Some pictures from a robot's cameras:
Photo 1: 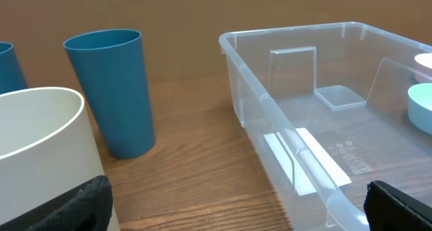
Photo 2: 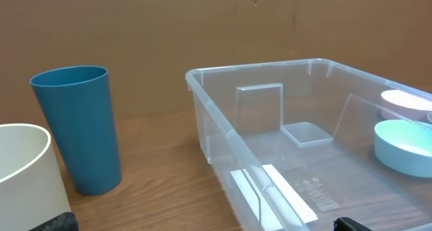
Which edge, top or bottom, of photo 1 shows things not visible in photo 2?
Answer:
bottom
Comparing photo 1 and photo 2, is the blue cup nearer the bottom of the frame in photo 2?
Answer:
yes
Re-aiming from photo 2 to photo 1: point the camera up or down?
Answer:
down
